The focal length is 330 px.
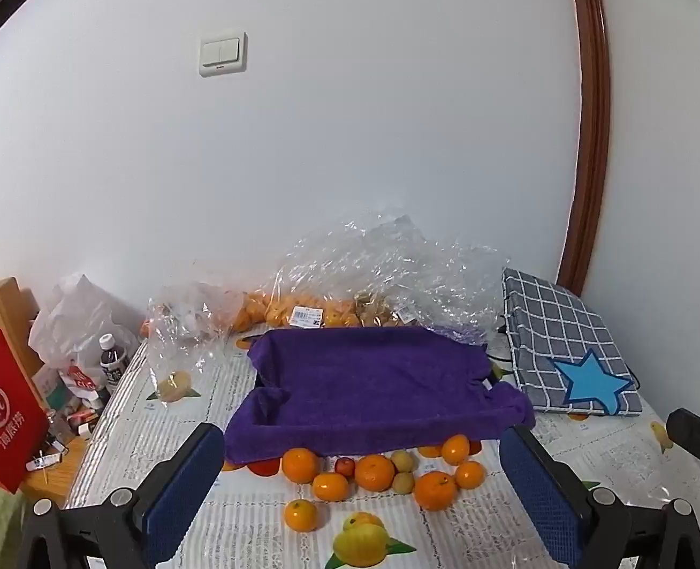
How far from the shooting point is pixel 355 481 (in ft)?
1.00

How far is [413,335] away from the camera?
52.7 cm

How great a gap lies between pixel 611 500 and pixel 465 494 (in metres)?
0.30

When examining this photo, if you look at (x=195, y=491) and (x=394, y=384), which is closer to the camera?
(x=195, y=491)

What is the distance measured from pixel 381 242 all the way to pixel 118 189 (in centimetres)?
56.6

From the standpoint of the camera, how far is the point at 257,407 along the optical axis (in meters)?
0.36

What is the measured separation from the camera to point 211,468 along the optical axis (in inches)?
3.50

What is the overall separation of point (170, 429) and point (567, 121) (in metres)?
0.98

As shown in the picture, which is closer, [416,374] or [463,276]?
[416,374]

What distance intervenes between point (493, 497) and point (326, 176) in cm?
58.2

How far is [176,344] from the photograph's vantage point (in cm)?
45.9

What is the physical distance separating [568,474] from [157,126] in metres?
0.73

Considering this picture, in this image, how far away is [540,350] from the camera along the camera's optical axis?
49.0cm

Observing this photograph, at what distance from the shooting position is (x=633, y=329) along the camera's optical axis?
0.52 metres

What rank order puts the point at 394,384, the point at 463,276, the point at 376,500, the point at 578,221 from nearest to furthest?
the point at 376,500 < the point at 394,384 < the point at 463,276 < the point at 578,221

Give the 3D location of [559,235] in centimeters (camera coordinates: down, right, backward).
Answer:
(-14.1, 52.3, -70.7)

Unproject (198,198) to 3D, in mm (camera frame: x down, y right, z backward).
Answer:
(-178, -296, -588)

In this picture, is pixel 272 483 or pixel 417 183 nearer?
pixel 272 483

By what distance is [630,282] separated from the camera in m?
0.53

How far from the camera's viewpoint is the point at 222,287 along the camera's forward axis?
2.175 feet

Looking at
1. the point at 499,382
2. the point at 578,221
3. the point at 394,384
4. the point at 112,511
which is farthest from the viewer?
the point at 578,221

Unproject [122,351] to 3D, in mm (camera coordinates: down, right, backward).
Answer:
(110, -433, -507)

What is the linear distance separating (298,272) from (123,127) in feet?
1.62
